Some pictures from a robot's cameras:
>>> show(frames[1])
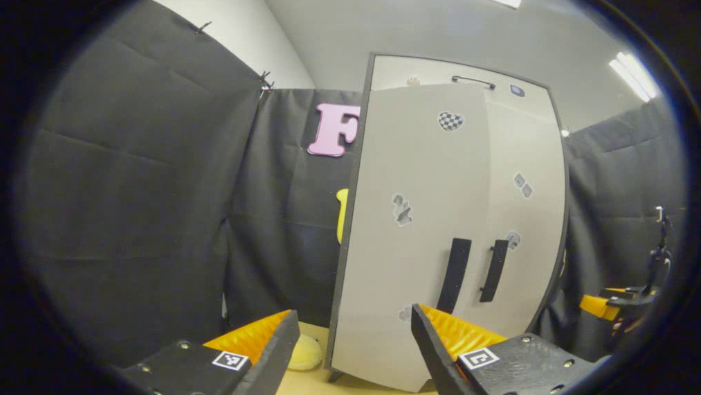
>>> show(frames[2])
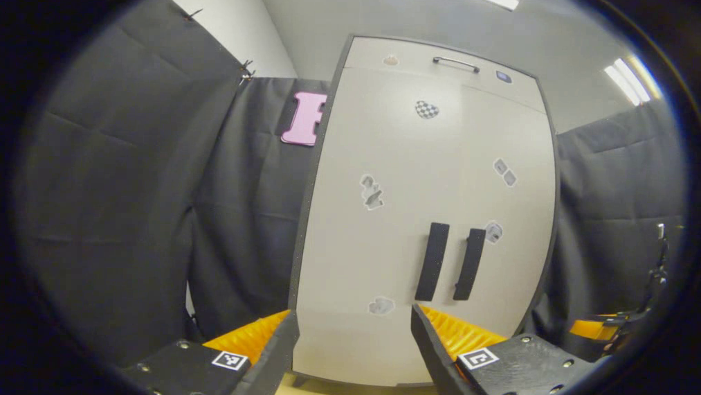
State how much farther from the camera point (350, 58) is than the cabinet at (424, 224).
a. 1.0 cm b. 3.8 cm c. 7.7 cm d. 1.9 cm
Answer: c
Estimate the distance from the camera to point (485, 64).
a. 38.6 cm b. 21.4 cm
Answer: a
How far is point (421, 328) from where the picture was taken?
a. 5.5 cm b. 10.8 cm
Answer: b
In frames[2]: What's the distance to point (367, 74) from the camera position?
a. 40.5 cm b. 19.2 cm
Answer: a
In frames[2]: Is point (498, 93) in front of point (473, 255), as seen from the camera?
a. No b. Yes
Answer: a
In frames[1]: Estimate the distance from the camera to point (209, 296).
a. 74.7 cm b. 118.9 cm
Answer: a
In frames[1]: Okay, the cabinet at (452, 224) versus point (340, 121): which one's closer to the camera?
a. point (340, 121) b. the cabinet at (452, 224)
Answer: b
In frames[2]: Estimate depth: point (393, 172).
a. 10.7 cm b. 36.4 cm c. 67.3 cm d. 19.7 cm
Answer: b
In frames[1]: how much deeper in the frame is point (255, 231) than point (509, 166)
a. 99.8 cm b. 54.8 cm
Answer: b
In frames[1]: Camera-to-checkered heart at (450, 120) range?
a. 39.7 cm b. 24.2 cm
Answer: a
